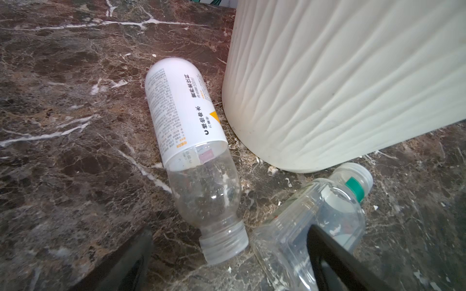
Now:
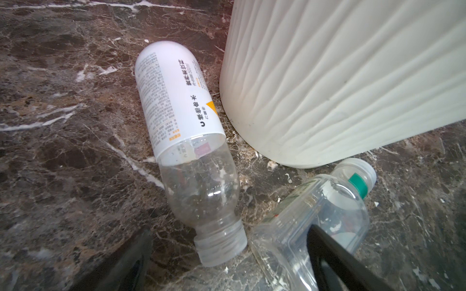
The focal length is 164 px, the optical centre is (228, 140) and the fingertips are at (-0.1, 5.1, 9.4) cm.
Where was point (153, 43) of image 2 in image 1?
[161, 59]
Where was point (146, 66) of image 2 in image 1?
[156, 80]
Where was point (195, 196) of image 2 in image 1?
[199, 198]
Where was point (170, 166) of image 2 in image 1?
[176, 171]
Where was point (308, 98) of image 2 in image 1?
[302, 108]
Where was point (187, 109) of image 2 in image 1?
[193, 118]
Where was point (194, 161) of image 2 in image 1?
[198, 167]
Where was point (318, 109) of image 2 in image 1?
[311, 117]
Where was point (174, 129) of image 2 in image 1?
[181, 137]
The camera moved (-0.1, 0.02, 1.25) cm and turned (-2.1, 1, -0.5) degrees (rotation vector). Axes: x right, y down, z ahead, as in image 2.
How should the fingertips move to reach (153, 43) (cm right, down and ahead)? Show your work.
Match in image 1: (161, 59)
Lens distortion: small
Corrected for the turn = (161, 59) rotated by (2.1, -1, 0.5) degrees = (157, 50)
Parallax in y = 50 − 43 = 7 px, too small to triangulate
Estimated depth ≈ 15.5 cm
Right of the camera ≈ -7.1 cm
Down from the camera ≈ -8.6 cm
From the fingertips = (right, down, depth) − fingertips = (-7.1, -8.6, 15.5) − (-0.1, 5.1, 9.4) = (-7.0, -13.7, 6.1) cm
Between the fingers? no
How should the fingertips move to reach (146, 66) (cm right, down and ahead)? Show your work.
Match in image 1: (156, 80)
Lens distortion: small
Corrected for the turn = (156, 80) rotated by (2.1, -1, 0.5) degrees = (152, 72)
Parallax in x = 152 − 146 = 6 px, too small to triangulate
Estimated depth ≈ 14.6 cm
Right of the camera ≈ -7.3 cm
Down from the camera ≈ -6.2 cm
From the fingertips = (right, down, depth) − fingertips = (-7.3, -6.2, 14.6) − (-0.1, 5.1, 9.4) = (-7.2, -11.3, 5.2) cm
Between the fingers? no
